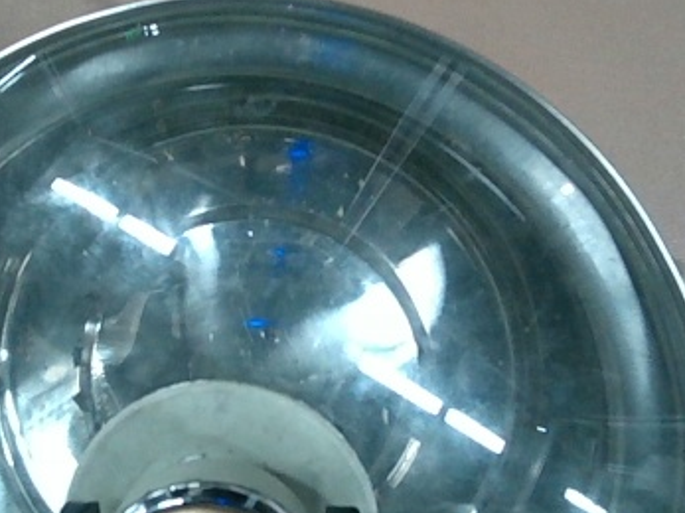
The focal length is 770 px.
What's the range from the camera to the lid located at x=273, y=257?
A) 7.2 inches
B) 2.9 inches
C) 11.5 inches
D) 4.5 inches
C

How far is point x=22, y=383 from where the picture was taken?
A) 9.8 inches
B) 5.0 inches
A

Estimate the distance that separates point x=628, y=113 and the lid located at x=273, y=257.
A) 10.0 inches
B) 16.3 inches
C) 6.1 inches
C

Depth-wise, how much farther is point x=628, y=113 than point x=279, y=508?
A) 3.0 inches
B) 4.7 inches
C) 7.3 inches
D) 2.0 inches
C

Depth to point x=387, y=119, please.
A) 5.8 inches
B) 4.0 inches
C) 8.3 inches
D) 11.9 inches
C

